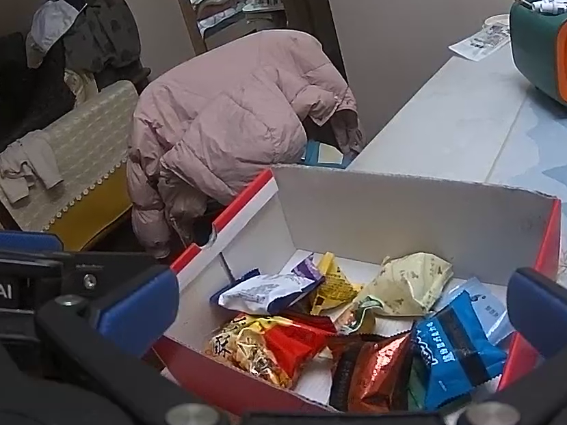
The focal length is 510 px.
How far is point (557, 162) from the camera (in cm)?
57.6
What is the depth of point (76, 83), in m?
1.750
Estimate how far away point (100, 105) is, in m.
1.735
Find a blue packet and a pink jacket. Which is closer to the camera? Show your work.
Blue packet: pixel (456, 357), depth ≈ 33.0 cm
Pink jacket: pixel (228, 114), depth ≈ 108.5 cm
Compare the depths: 33.0 < 108.5
Closer to the camera: blue packet
